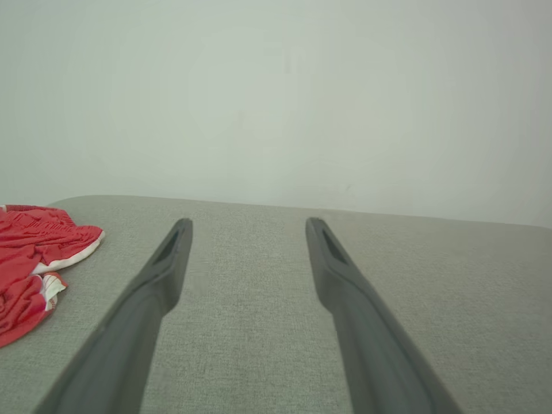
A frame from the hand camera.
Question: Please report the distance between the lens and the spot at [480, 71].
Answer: Approximately 63.5 centimetres.

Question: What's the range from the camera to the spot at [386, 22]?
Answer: Depth: 58.0 centimetres.

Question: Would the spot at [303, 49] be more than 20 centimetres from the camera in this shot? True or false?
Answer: true

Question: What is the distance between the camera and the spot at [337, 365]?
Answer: Estimated at 22.8 centimetres.

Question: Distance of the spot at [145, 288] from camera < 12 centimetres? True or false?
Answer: true

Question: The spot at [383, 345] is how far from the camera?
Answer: I'd estimate 6.2 centimetres.

